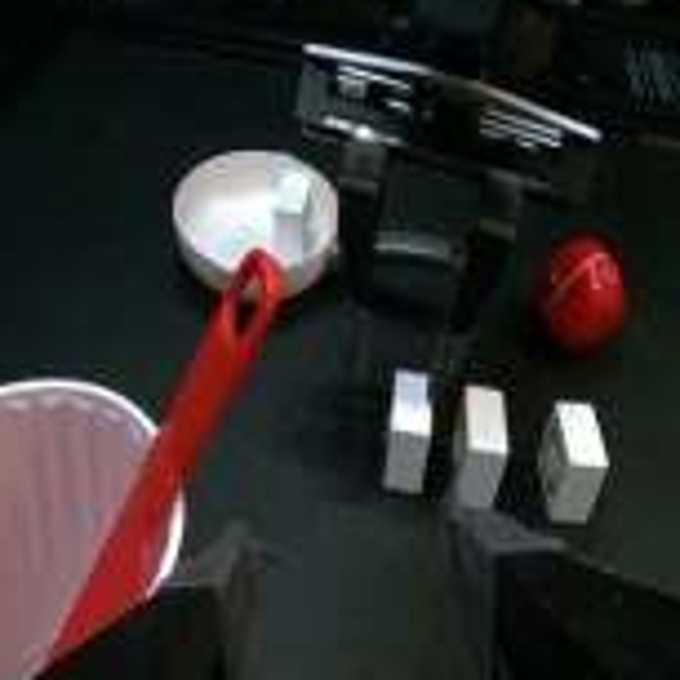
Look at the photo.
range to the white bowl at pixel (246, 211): 538 mm
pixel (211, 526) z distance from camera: 366 mm
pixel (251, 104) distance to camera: 652 mm
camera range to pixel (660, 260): 556 mm
